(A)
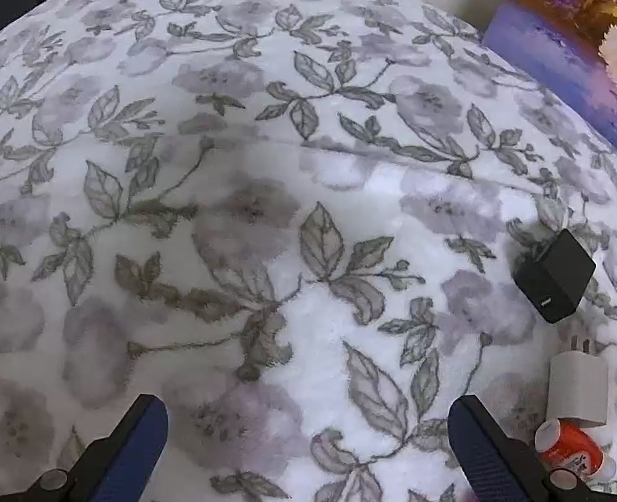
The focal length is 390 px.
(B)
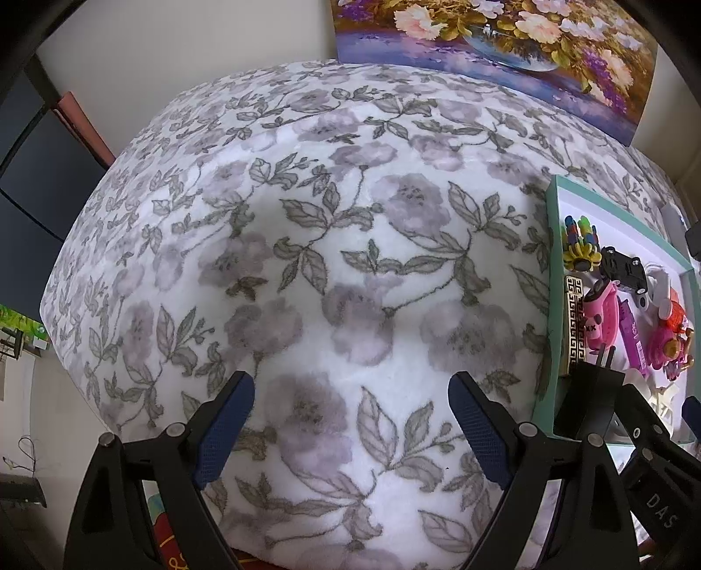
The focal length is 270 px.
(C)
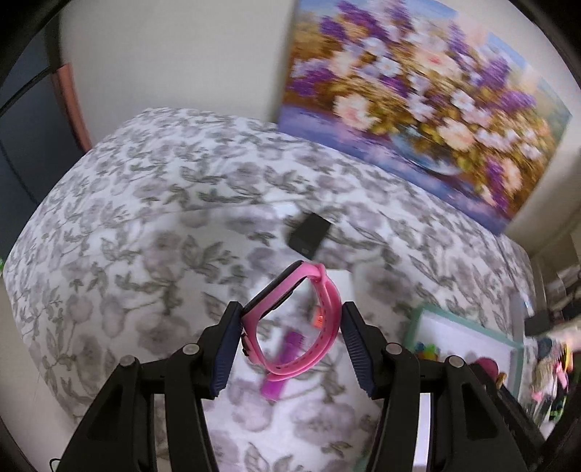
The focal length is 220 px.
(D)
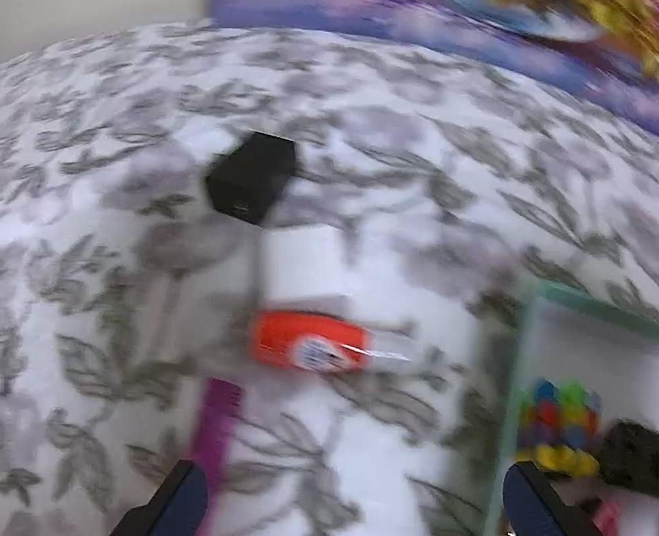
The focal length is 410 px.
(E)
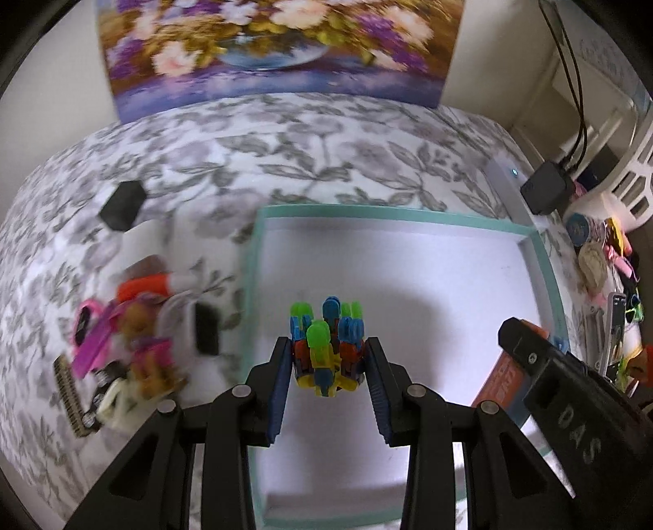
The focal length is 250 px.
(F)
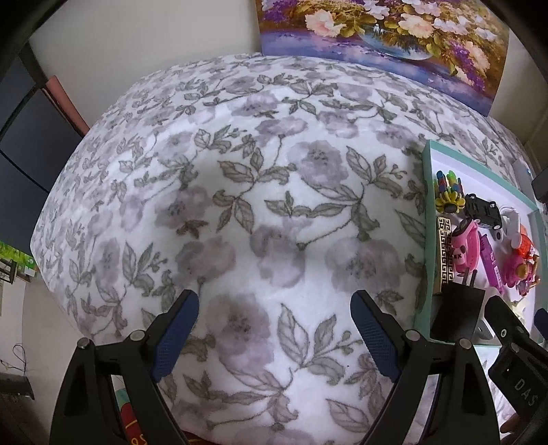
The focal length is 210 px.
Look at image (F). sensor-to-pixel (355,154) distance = 22.5 cm.
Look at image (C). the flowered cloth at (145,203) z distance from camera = 31.0 cm.
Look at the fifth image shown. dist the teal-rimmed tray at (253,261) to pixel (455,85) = 48.7 cm.
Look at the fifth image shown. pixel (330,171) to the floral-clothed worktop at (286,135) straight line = 7.7 cm.
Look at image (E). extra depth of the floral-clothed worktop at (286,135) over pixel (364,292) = 6.2 cm.
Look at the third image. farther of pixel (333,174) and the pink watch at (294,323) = Pixel (333,174).
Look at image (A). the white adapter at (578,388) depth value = 17.7 cm.
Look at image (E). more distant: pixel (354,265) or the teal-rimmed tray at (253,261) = Pixel (354,265).
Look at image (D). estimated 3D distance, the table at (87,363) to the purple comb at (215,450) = 9.6 cm.
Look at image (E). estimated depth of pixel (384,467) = 13.9 cm.
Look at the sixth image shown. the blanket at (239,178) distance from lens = 23.1 cm.
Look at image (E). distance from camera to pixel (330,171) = 23.9 cm.
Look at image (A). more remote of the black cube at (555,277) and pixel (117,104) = Pixel (117,104).
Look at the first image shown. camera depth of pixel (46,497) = 5.6 cm.
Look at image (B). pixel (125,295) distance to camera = 23.2 cm.
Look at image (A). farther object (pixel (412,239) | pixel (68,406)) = Pixel (412,239).
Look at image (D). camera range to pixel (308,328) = 18.0 cm.
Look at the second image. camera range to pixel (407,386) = 16.9 cm.
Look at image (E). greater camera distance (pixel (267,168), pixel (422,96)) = Pixel (422,96).
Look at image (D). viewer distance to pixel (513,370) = 18.9 cm.
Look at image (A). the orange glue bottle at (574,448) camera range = 16.3 cm.
